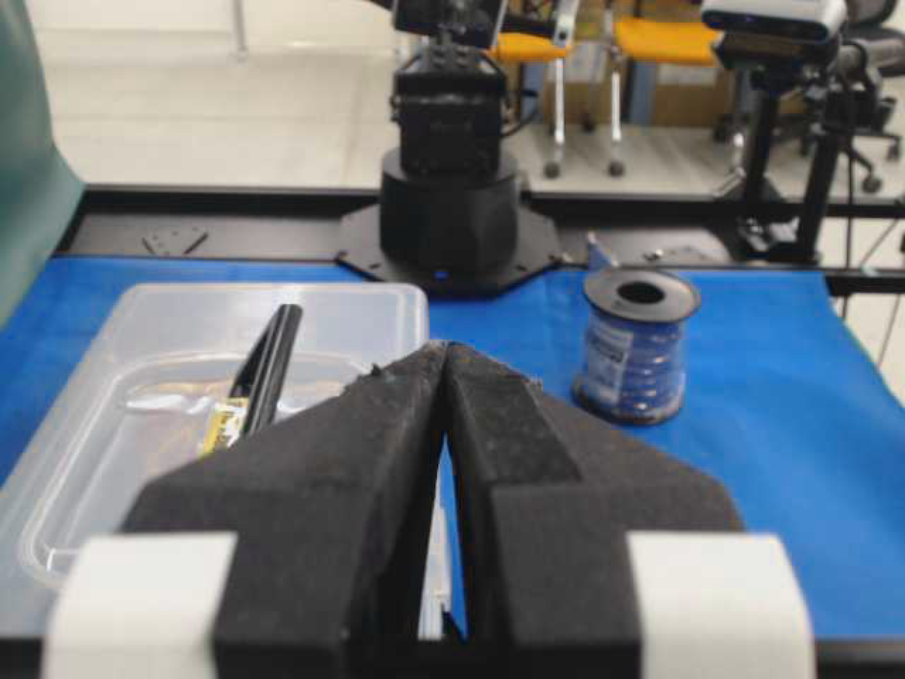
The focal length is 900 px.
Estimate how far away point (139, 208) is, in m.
0.913
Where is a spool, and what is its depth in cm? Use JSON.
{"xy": [637, 344], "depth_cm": 58.8}
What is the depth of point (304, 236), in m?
0.859
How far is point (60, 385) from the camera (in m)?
0.640
